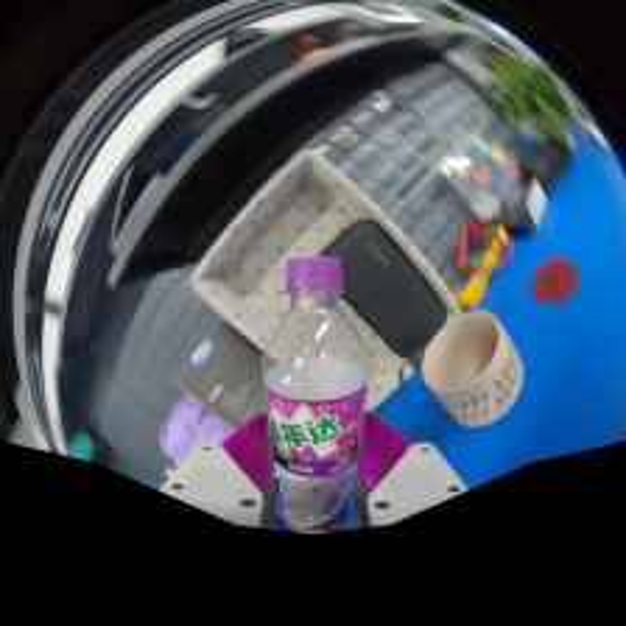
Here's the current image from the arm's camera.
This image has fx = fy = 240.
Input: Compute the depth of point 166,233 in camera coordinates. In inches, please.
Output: 12.8 inches
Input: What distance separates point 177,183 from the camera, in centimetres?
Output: 23.9 centimetres
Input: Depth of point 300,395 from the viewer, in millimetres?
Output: 98 millimetres
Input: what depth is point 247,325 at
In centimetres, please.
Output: 33.0 centimetres
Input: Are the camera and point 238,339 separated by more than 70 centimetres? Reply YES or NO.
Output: NO
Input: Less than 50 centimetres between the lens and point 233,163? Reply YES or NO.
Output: YES
